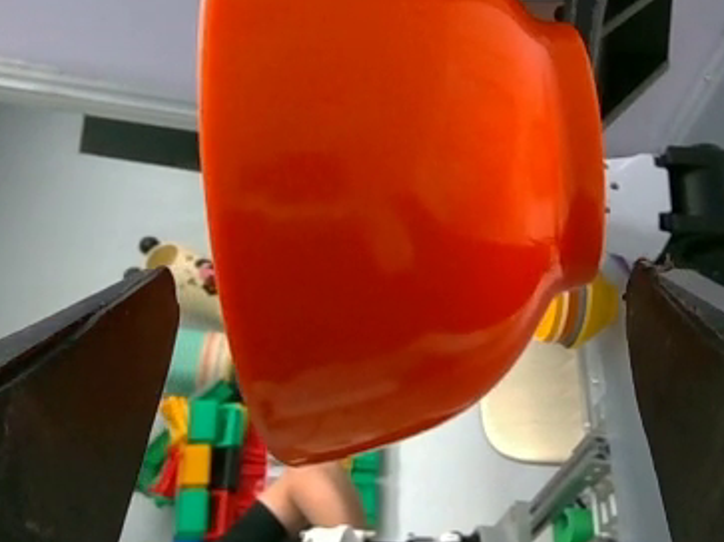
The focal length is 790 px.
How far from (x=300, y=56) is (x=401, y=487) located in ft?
8.102

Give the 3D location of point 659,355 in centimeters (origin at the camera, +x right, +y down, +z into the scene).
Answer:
(4.8, 1.4, 12.6)

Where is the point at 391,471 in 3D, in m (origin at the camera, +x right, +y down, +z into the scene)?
(0.096, 0.607, 2.477)

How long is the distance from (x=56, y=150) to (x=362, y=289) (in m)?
3.432

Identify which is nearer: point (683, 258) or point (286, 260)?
point (286, 260)

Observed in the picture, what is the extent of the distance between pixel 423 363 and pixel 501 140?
0.035 m

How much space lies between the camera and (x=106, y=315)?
4.83 inches

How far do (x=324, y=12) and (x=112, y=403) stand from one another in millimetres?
67

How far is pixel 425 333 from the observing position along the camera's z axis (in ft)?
0.375

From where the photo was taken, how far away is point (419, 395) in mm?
123

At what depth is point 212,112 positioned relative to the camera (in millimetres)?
103

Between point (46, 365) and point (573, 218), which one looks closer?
point (46, 365)

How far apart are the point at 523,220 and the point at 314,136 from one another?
1.37 inches

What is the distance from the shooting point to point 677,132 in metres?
0.846

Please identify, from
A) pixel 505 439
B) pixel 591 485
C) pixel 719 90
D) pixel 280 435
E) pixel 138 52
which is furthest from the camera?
pixel 505 439

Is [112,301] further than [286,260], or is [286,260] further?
[112,301]

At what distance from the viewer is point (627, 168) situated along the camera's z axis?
0.542 meters

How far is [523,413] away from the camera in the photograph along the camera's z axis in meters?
1.625

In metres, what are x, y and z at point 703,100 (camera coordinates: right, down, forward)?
(0.363, -0.180, 0.794)

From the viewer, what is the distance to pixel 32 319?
2.987 metres

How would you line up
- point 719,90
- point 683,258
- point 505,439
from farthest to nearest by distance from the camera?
point 505,439
point 719,90
point 683,258

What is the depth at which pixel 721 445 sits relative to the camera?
100 millimetres

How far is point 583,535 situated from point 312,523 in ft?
1.511
